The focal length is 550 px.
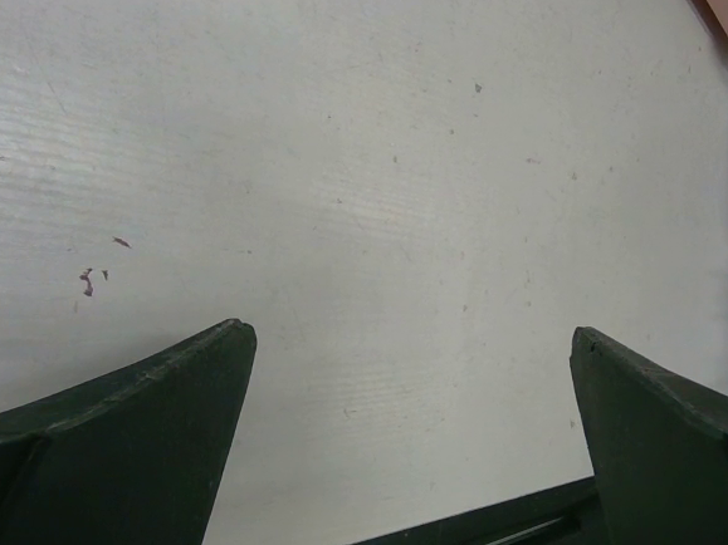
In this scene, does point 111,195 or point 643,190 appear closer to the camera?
point 111,195

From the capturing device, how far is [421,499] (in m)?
0.262

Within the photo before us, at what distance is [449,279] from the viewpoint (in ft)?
0.884

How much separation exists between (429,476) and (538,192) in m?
0.168

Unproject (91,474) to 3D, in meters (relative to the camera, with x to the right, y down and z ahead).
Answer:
(-0.040, 0.030, 0.085)

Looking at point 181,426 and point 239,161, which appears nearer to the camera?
point 181,426

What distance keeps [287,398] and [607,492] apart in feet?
0.451

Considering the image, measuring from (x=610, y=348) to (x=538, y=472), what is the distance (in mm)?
228

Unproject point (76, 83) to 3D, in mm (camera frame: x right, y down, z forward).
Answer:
(-89, -59, 180)

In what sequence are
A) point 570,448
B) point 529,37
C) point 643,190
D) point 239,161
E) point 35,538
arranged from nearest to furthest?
point 35,538, point 239,161, point 529,37, point 570,448, point 643,190

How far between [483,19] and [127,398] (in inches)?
10.30

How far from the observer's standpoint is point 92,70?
18.2 centimetres

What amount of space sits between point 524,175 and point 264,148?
0.155 meters

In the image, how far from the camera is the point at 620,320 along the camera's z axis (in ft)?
1.184

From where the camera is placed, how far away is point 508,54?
0.291 metres

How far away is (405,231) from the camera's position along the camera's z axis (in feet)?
0.833

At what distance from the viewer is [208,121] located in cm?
20.3

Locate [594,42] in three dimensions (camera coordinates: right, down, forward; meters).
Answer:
(0.150, -0.150, 0.338)

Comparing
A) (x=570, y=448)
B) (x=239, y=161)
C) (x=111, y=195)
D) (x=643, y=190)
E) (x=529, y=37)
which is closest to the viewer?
(x=111, y=195)

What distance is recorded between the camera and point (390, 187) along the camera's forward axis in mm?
248

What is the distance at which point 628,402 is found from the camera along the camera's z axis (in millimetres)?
101

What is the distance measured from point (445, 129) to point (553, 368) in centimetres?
15.8

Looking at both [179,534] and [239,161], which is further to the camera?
[239,161]
